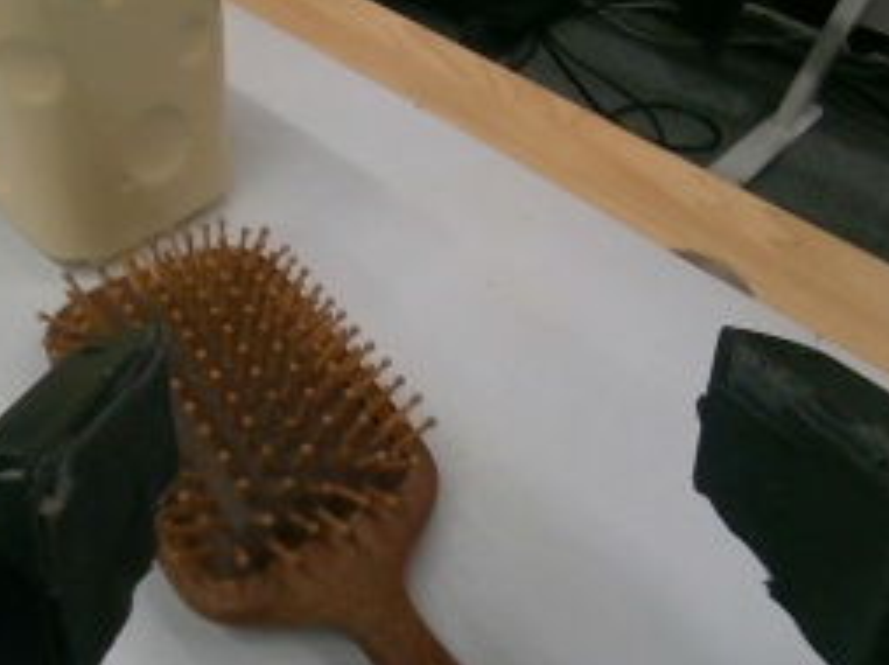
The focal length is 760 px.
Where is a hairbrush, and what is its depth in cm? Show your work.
Pixel: (295, 509)
Endpoints: (168, 580), (426, 445)
Size in the image = √((426 - 168)² + (580 - 445)²) = 291 px
Actual size ≈ 7.9 cm
Distance from the camera = focal length · actual size / size in the image = 760 · 7.9 / 291 = 20.6 cm
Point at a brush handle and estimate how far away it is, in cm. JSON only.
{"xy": [407, 645], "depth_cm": 18.6}
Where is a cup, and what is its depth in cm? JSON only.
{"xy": [64, 1], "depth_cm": 20.6}
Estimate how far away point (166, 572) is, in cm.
19.5
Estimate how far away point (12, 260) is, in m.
0.280
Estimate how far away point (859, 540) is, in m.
0.068
